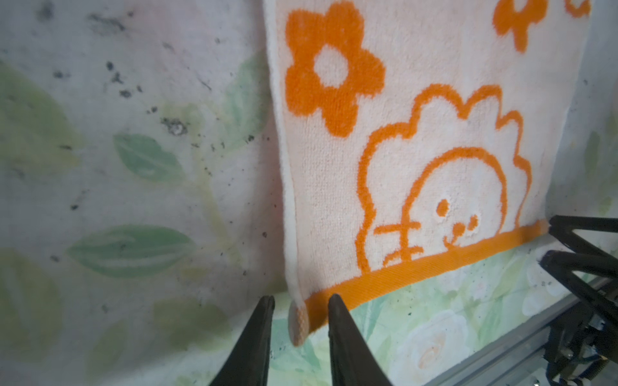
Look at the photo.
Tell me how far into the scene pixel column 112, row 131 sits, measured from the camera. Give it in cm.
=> roughly 7.2 cm
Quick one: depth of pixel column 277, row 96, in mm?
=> roughly 87 mm
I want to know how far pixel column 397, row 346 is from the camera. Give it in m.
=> roughly 0.151 m
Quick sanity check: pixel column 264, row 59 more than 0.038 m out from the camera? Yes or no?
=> yes
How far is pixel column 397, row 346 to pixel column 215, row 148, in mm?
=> roughly 170 mm
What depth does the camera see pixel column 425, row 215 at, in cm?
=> roughly 12.9 cm
